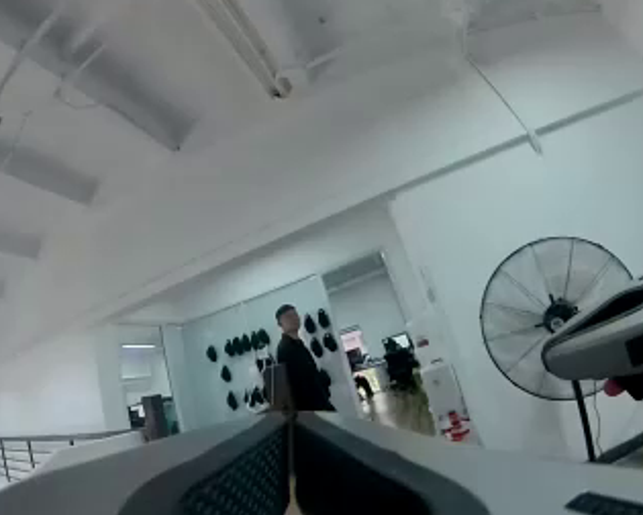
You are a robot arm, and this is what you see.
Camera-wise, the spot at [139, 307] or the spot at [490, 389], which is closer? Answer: The spot at [490, 389].
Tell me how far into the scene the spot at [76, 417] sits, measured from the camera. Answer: About 2.85 m.
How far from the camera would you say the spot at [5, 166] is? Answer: About 2.05 m.
